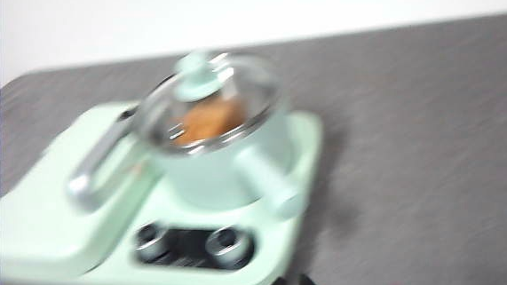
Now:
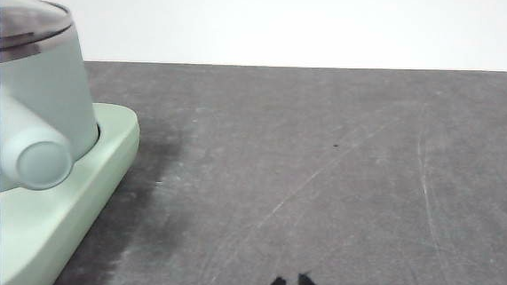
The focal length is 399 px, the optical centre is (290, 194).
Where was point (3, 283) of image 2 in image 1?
[271, 268]
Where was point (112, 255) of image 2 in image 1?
[313, 236]
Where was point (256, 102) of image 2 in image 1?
[405, 76]
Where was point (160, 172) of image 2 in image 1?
[334, 162]
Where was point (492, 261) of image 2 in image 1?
out of view
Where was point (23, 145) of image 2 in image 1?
[281, 201]
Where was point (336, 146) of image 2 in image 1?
[483, 122]
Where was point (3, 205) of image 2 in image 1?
[255, 213]
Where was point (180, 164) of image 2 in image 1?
[349, 153]
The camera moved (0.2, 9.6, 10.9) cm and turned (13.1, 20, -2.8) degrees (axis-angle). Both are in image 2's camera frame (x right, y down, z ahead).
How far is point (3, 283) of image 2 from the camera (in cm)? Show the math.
Same point in image 1: (271, 268)
Lens distortion: small
With the camera's turn undone = (271, 268) rotated by (-13.1, -20, 2.8) degrees = (108, 376)
Disparity in x = 108 - 3 = 105 px
Pixels from centre = 108 - 290 = -182 px
Depth = (focal length * move right - pixels from centre * move ahead) / disparity = (399 * 0.2 - (-182) * 10.9) / 105 = (79.8 - (-1983.8)) / 105 = 2063.6 / 105 = 19.7 cm
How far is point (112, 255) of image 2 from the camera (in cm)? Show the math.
Same point in image 1: (313, 236)
Lens distortion: small
With the camera's turn undone = (313, 236) rotated by (-13.1, -20, 2.8) degrees = (162, 335)
Disparity in y = 335 - 255 = 80 px
Pixels from centre = 335 - 194 = 141 px
Depth = (focal length * move down - pixels from centre * move ahead) / disparity = (399 * 9.6 - 141 * 10.9) / 80 = (3830.4 - 1536.9) / 80 = 2293.5 / 80 = 28.7 cm
